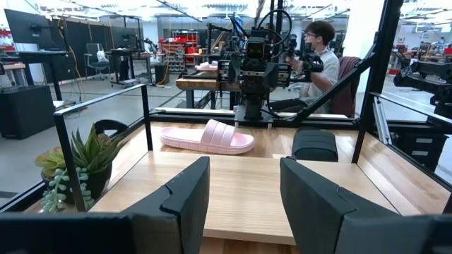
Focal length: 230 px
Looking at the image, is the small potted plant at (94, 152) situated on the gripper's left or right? Left.
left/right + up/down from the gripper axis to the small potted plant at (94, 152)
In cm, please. Left 21.9cm, down 10.1cm.
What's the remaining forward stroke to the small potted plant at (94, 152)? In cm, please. Around 22.5cm.
